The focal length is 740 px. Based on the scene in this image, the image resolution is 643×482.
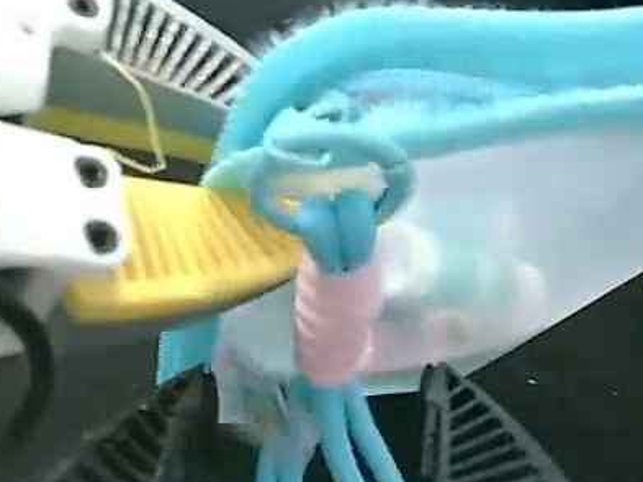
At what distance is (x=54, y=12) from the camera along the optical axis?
12.3 centimetres

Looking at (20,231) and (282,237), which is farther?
(282,237)

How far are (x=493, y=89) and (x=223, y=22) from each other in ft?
1.05

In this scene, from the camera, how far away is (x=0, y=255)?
0.324 feet

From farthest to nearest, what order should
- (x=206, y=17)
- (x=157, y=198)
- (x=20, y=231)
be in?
(x=206, y=17)
(x=157, y=198)
(x=20, y=231)

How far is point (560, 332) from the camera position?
1.090 ft

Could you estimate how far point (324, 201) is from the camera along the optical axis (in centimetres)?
13.5

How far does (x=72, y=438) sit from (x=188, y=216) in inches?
6.74

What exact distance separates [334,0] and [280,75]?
339 mm

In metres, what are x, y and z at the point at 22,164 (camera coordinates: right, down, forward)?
(-0.043, -0.011, 0.106)

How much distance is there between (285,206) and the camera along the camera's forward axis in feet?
0.46

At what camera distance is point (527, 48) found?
0.13m

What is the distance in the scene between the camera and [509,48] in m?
0.13

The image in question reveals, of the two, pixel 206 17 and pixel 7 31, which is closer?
pixel 7 31

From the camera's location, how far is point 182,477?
0.11 m

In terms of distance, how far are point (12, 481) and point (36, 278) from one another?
18.5 cm

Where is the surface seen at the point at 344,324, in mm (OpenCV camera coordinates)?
(5, 17, 153)

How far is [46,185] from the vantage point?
0.11m

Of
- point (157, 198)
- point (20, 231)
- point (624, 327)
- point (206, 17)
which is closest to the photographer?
point (20, 231)

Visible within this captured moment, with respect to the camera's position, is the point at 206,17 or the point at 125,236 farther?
the point at 206,17

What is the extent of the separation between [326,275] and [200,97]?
4.8 cm

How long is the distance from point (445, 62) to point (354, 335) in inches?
2.29

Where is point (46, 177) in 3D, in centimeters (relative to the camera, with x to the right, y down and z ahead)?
(-4.0, -0.9, 10.7)
